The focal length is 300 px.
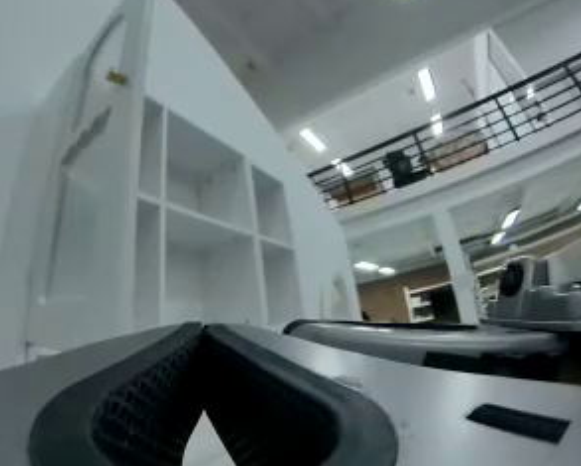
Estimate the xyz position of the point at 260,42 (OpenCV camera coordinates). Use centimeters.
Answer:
(-31.0, -287.5, 402.7)

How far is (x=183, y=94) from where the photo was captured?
1.23 meters

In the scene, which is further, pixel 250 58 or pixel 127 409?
pixel 250 58

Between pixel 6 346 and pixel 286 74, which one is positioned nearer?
pixel 6 346

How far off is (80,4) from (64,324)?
48.79 inches

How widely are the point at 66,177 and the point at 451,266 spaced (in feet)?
13.89

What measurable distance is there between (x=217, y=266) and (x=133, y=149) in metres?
0.80

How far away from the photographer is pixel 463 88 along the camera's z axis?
479.6cm

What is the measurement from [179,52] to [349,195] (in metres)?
3.37

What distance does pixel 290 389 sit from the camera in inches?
3.08

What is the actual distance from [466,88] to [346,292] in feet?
15.07

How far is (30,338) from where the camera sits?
332mm

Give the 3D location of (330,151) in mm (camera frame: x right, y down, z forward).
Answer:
(777, -1489, 5623)

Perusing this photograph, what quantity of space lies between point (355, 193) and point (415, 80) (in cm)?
213.8

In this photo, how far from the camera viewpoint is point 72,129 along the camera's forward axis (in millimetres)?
407

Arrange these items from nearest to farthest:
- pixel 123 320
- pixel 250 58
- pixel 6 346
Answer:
pixel 123 320 → pixel 6 346 → pixel 250 58

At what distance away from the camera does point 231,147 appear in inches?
39.24

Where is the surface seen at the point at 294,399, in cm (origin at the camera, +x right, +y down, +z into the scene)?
(0.3, 4.3, 7.7)

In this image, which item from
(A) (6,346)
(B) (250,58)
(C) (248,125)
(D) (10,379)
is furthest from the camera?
(B) (250,58)

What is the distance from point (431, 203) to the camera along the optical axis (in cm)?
394.9

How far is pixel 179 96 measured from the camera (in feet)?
3.94

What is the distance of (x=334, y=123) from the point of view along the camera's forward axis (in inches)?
201.68

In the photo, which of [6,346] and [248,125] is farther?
[248,125]
